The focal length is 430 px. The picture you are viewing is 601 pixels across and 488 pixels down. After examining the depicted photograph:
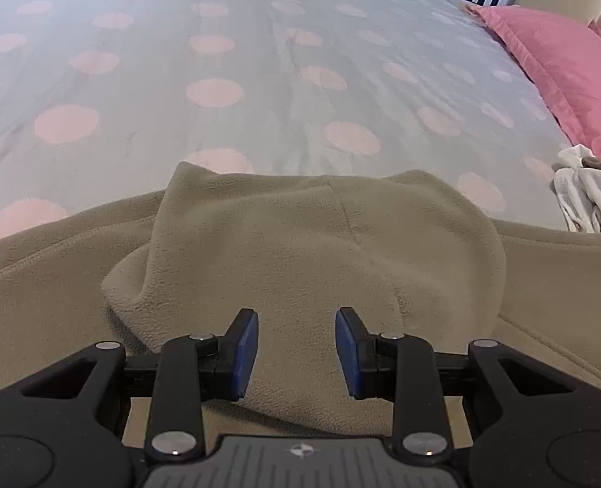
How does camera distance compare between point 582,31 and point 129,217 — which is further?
point 582,31

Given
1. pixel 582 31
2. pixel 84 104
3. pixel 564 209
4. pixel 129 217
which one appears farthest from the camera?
pixel 582 31

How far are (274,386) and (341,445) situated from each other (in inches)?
6.30

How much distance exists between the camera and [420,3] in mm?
1106

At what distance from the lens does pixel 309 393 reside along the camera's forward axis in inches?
8.53

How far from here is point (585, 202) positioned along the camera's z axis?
20.05 inches

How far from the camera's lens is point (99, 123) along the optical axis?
0.413m

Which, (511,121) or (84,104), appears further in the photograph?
(511,121)

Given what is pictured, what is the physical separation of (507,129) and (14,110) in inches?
29.06

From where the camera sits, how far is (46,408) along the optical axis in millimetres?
65

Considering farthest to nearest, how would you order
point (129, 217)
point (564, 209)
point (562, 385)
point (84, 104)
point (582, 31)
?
1. point (582, 31)
2. point (564, 209)
3. point (84, 104)
4. point (129, 217)
5. point (562, 385)

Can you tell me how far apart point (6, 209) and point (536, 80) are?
109.1 cm

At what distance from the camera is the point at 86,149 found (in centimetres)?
38.4

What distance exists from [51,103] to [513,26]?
1.154m

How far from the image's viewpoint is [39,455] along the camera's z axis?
2.09 inches

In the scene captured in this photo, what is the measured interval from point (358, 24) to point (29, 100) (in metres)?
0.665

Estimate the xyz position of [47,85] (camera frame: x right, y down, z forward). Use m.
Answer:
(-0.313, -0.190, 0.435)

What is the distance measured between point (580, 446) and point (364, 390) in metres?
0.056

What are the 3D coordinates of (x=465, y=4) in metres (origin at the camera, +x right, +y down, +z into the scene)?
(0.600, -0.859, 1.298)

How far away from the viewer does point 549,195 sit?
0.554 meters

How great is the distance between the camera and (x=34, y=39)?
0.500 meters

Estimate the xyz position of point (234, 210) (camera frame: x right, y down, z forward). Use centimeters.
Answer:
(-4.5, -2.3, 29.2)
